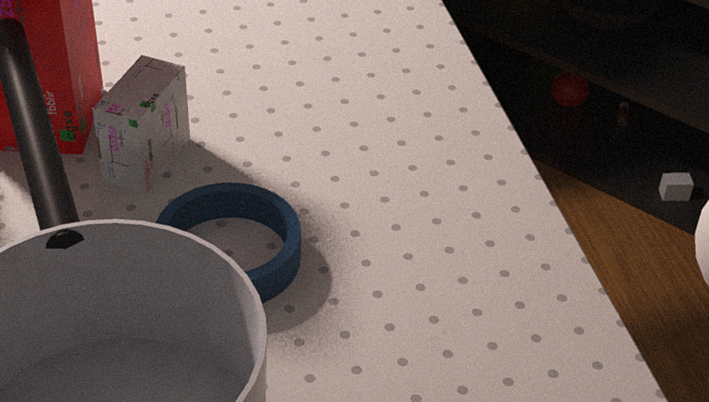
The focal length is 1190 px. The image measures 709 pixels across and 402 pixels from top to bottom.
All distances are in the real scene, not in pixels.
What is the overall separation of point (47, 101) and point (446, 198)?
279 millimetres

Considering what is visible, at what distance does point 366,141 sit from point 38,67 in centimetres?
23.4

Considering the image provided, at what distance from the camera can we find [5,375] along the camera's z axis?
0.673 meters

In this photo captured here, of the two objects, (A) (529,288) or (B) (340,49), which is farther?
(B) (340,49)

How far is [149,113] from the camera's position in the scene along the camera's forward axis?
77.6 centimetres

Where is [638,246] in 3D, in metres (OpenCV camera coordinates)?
(0.425, 0.068, 1.778)

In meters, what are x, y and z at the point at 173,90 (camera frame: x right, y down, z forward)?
(-0.122, -0.074, 0.803)

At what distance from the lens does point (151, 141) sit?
31.16 inches

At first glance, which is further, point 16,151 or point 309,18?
point 309,18

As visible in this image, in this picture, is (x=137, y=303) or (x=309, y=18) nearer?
(x=137, y=303)

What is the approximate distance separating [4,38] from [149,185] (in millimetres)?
141

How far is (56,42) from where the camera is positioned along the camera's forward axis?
0.771 m

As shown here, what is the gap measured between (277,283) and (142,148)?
0.134 m

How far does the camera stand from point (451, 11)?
1.869 meters

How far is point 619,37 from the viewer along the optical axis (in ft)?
6.011

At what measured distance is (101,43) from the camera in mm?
937

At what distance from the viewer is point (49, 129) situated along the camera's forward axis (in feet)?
2.264
